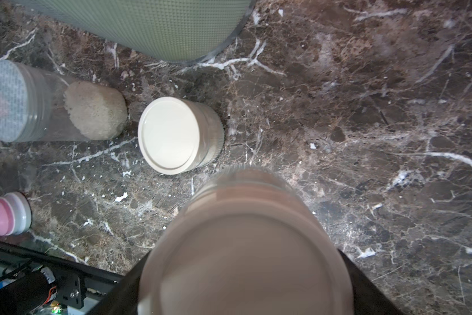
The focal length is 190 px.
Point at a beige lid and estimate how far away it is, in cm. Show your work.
Pixel: (168, 124)
Opposite edges: (167, 173), (170, 97)
Apparent size = sqrt((170 - 167)^2 + (173 - 97)^2) = 76 px
Actual size: about 7.7 cm
Depth = focal length * actual size / apparent size = 190 * 7.7 / 76 = 19.2 cm
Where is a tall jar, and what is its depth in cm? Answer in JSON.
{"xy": [40, 105], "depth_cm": 20.9}
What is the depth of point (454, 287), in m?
0.207
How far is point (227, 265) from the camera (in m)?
0.066
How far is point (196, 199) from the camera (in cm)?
7.0
